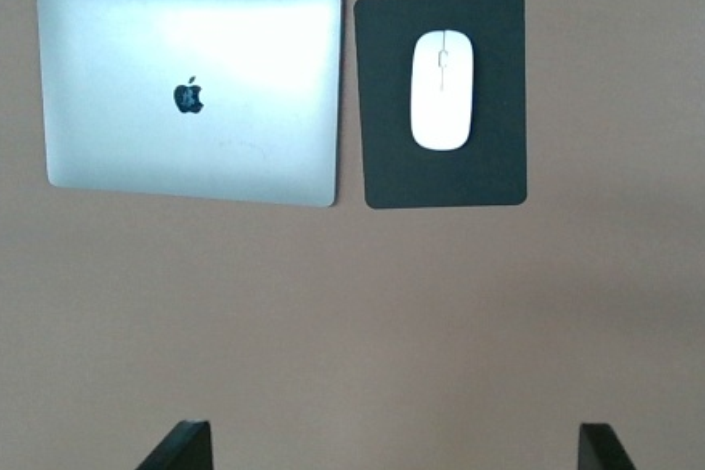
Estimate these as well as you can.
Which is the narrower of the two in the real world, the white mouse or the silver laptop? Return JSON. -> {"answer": "white mouse"}
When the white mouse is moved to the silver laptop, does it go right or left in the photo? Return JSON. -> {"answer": "left"}
